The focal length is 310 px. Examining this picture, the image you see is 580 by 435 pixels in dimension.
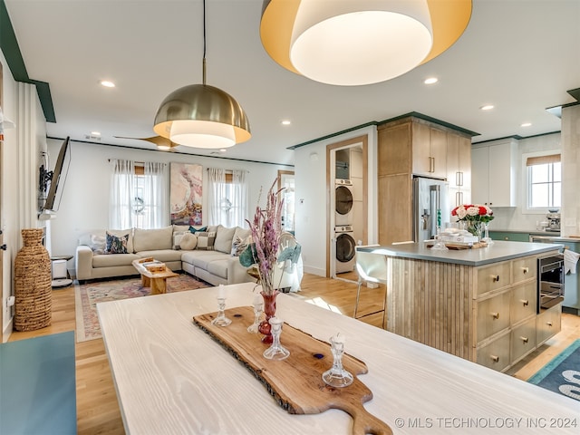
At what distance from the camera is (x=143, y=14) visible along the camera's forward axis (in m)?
2.18

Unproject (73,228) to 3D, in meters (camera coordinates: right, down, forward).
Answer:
(-4.10, 0.21, 5.89)

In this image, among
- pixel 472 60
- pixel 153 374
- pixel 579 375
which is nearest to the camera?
pixel 153 374

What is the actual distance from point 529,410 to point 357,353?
0.44 meters

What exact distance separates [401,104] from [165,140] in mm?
3191

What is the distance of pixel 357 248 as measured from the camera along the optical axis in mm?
2818

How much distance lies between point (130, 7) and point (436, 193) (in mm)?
4256

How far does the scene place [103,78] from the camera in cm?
320

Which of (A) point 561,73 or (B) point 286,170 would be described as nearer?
(A) point 561,73

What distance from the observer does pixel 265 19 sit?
83 cm

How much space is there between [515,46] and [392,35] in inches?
97.8

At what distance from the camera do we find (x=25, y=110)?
3.29 meters

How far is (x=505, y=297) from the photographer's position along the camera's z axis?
7.23ft

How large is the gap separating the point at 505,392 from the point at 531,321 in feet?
7.52

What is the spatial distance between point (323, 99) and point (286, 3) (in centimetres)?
309

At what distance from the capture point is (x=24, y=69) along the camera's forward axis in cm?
296

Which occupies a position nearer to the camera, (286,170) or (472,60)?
(472,60)

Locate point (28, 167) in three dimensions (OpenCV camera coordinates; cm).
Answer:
(-278, -53, 330)

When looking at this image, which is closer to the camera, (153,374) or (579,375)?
(153,374)

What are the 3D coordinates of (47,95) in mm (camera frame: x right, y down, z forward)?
(-2834, -1425, 3633)

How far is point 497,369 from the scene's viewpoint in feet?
7.13

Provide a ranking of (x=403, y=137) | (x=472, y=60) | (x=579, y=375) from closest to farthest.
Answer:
(x=579, y=375) → (x=472, y=60) → (x=403, y=137)

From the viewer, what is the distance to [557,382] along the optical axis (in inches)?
84.7
